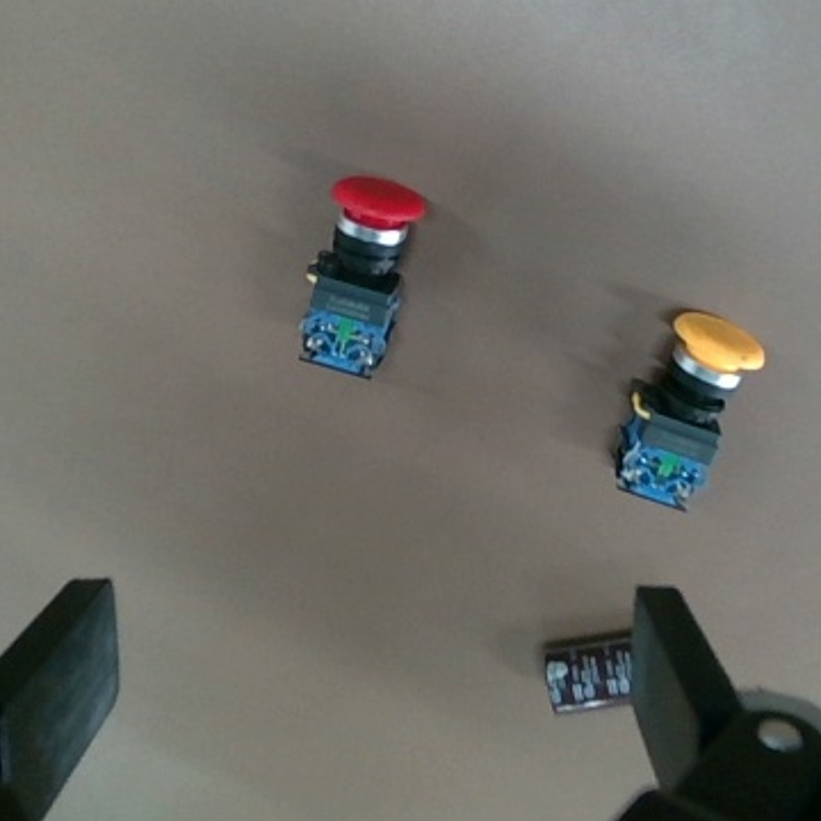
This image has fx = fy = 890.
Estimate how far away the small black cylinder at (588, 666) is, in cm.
40.2
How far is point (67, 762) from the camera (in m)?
0.131
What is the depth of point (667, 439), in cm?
37.1
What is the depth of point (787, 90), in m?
0.348
